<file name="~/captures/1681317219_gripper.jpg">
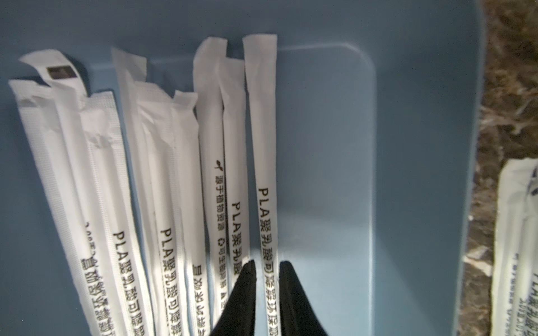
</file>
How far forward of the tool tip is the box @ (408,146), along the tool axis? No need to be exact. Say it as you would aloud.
Fourteen millimetres
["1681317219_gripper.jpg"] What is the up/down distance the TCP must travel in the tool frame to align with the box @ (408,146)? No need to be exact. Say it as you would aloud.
Fifty-seven millimetres up
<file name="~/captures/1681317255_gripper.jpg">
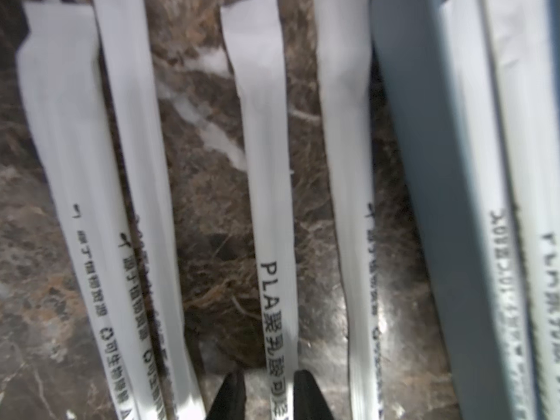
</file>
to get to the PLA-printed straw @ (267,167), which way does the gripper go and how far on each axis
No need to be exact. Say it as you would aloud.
One millimetre to the right, then sixty-two millimetres up, then twenty millimetres forward
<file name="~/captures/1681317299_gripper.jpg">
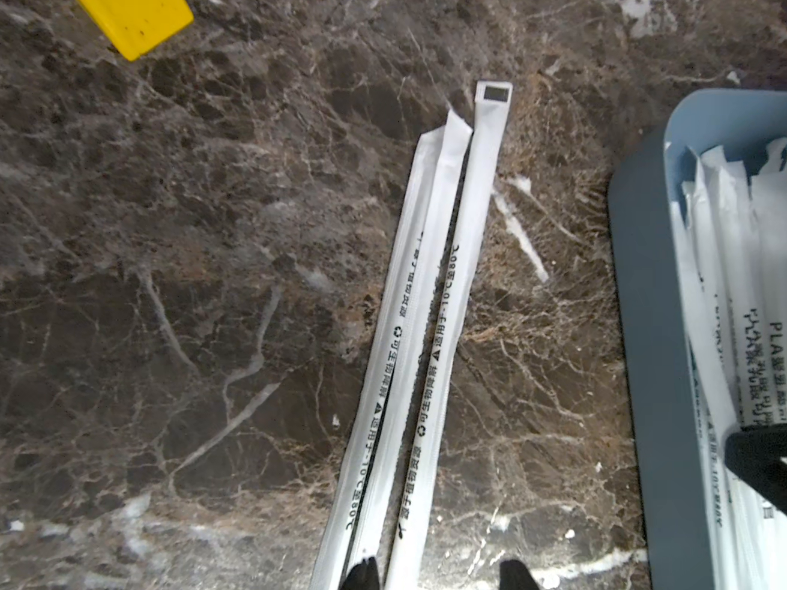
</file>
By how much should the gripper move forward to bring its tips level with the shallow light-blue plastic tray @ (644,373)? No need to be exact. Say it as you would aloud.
Ninety millimetres
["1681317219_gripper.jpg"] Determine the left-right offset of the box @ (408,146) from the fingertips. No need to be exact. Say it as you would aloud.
Sixty-three millimetres to the right
